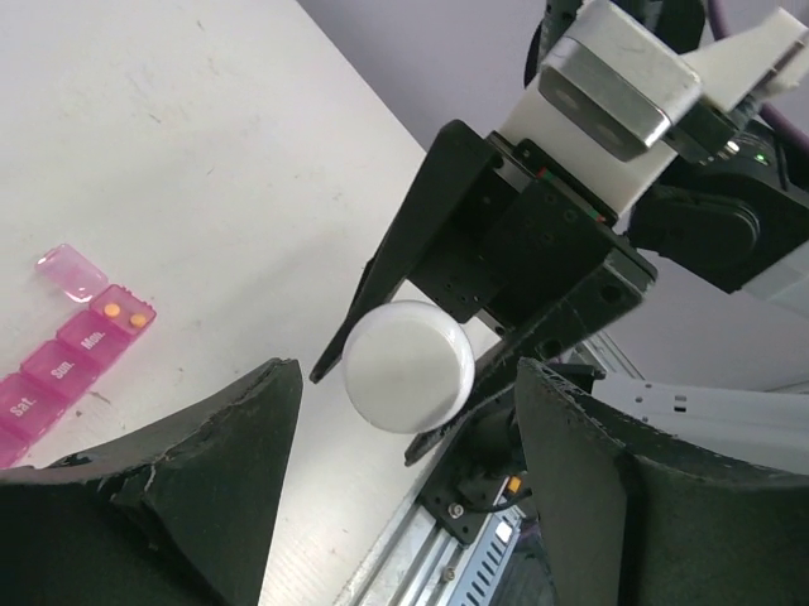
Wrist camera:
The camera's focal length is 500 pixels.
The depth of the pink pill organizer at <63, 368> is 322 millimeters.
